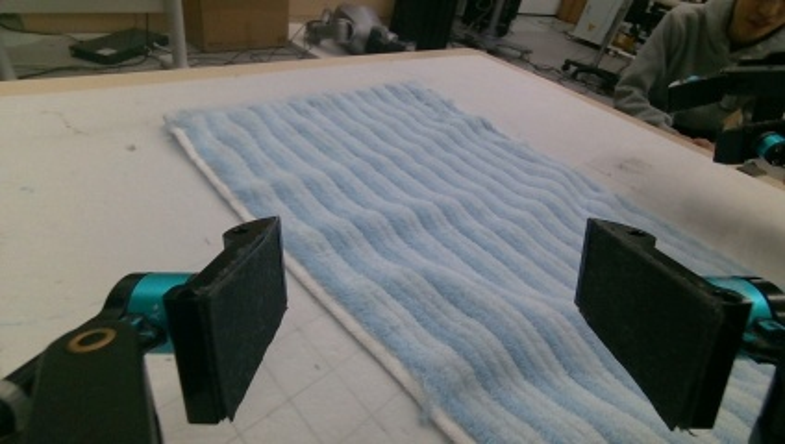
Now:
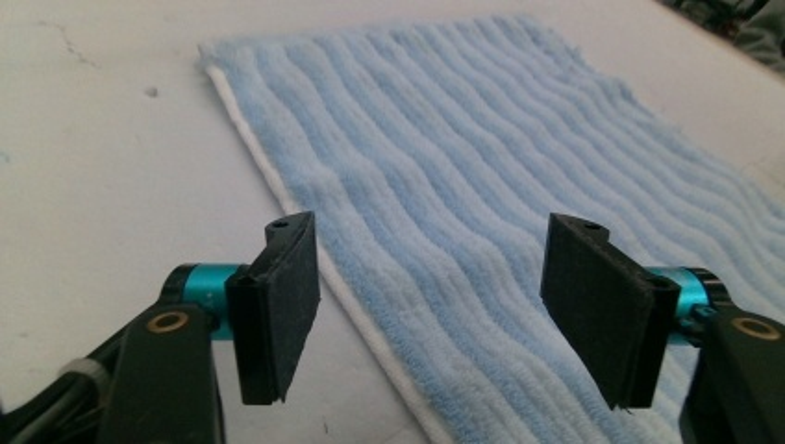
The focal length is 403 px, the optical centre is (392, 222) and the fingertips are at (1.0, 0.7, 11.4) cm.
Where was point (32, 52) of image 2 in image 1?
[40, 130]
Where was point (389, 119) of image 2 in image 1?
[306, 151]
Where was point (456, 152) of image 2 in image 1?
[355, 167]
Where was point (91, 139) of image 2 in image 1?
[90, 177]
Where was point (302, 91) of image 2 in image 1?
[241, 138]
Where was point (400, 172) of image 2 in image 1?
[314, 180]
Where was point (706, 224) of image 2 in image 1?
[539, 196]
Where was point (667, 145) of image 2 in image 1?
[516, 154]
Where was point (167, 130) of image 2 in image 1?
[144, 168]
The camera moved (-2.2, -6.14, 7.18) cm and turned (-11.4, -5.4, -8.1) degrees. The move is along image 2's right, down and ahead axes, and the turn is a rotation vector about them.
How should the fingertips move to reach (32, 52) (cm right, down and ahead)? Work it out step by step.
In image 1: (40, 130)
Lens distortion: small
With the camera's turn undone = (40, 130) rotated by (11.4, 5.4, 8.1) degrees = (100, 3)
Parallax in x = 100 - 32 = 68 px
Pixels from centre = 100 - 392 = -292 px
Depth = (focal length * move right - pixels from centre * move ahead) / parallax = (403 * (-2.2) - (-292) * 7.18) / 68 = (-886.6 - (-2096.56)) / 68 = 1209.96 / 68 = 17.8 cm
Right of the camera = (x - centre x) * depth / focal length = (32 - 392) * 17.8 / 403 = -15.9 cm
Down from the camera = (y - centre y) * depth / focal length = (52 - 222) * 17.8 / 403 = -7.5 cm
Offset = (right, down, depth) - fingertips = (-15.9, -7.5, 17.8) - (1.0, 0.7, 11.4) = (-16.9, -8.2, 6.4) cm
Would the fingertips close on that exact spot? no
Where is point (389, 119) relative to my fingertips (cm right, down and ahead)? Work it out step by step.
In image 1: (306, 151)
Lens distortion: small
With the camera's turn undone = (306, 151) rotated by (11.4, 5.4, 8.1) degrees = (358, 57)
Parallax in y = 57 - 119 = -62 px
Pixels from centre = 57 - 222 = -165 px
Depth = (focal length * move down - pixels from centre * move ahead) / parallax = (403 * (-6.14) - (-165) * 7.18) / (-62) = (-2474.42 - (-1184.7)) / (-62) = -1289.72 / (-62) = 20.8 cm
Right of the camera = (x - centre x) * depth / focal length = (389 - 392) * 20.8 / 403 = -0.2 cm
Down from the camera = (y - centre y) * depth / focal length = (119 - 222) * 20.8 / 403 = -5.3 cm
Offset = (right, down, depth) - fingertips = (-0.2, -5.3, 20.8) - (1.0, 0.7, 11.4) = (-1.2, -6.0, 9.4) cm
Would the fingertips close on that exact spot? no
